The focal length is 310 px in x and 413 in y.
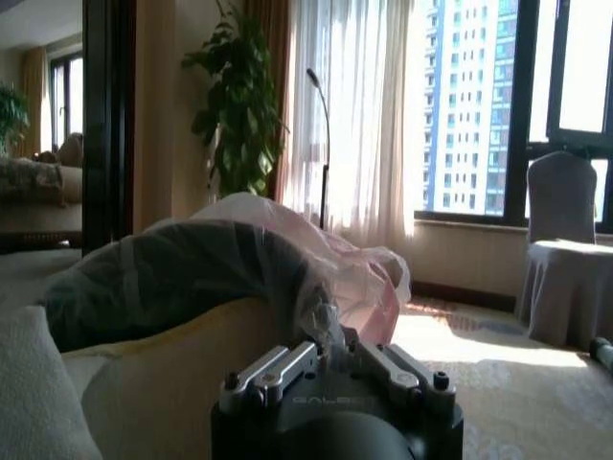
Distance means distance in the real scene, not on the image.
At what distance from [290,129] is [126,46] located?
148.8 centimetres

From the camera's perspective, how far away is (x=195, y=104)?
2.679 meters

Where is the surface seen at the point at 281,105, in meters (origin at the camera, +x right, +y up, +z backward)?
(-0.283, 0.967, -3.074)

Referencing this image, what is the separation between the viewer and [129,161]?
8.483ft

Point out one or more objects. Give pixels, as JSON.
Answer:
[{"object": "liner", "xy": [316, 260]}]

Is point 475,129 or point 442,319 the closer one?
point 442,319

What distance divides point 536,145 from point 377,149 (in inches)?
47.20

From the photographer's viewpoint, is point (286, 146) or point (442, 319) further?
point (286, 146)

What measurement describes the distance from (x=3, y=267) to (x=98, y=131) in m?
1.126

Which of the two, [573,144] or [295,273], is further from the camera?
[573,144]

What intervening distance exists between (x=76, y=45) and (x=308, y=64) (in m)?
4.593

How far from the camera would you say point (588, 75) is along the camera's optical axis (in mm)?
2191

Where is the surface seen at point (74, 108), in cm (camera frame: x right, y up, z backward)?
(-414.3, 168.0, -541.5)

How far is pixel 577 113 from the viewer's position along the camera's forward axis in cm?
222.4

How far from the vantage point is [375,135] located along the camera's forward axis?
2.695 metres

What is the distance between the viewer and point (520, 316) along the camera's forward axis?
2058 mm

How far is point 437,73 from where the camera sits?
8.766 feet

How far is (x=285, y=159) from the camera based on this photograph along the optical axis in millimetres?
3112
